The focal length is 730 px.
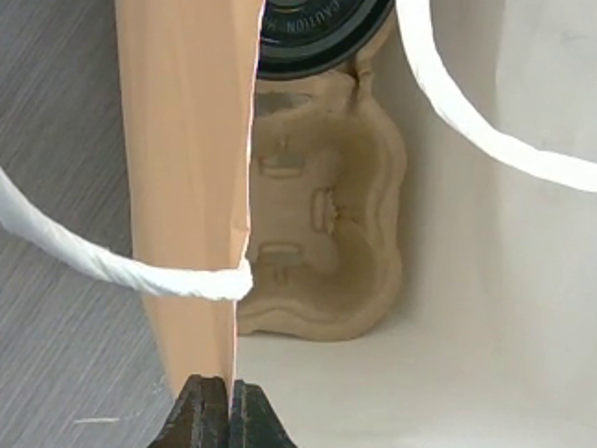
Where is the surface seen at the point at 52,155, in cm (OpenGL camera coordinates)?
(-12.2, 3.4, -35.4)

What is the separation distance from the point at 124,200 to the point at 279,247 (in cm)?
8.3

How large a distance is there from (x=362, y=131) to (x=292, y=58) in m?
0.053

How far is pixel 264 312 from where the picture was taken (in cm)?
35.9

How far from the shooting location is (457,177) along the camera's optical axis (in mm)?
348

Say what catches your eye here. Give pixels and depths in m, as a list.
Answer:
- pulp carrier (323, 242): 0.368 m

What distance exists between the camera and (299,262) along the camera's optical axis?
1.205 feet

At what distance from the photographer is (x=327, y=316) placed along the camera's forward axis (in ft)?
1.188

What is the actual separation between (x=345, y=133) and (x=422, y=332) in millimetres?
104

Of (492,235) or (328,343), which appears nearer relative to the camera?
(492,235)

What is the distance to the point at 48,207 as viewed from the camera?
14.04 inches

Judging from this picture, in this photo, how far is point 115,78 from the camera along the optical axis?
1.178 feet

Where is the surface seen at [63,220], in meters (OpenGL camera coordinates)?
(-0.119, 0.002, -0.360)

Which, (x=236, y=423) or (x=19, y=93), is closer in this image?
(x=236, y=423)

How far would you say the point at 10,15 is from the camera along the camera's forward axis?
13.42 inches

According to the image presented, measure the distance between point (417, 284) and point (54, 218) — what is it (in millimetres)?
186

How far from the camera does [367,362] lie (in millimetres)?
337
